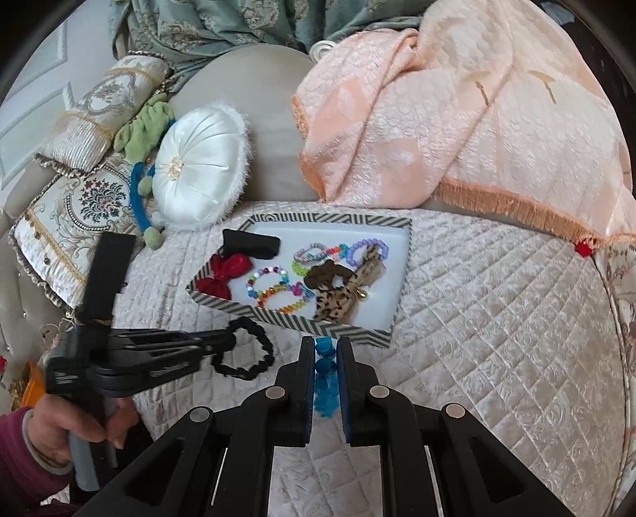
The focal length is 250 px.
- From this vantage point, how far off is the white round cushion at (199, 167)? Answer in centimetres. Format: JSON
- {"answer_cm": 51.7}
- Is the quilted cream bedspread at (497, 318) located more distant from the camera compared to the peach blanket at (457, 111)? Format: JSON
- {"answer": false}
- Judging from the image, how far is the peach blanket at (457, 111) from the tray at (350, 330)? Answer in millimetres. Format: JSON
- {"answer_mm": 415}
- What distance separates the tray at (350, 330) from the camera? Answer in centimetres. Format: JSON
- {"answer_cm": 26.1}
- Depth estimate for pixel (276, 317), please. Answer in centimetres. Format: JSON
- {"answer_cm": 30.2}
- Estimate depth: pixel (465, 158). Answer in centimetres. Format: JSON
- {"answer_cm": 34.5}
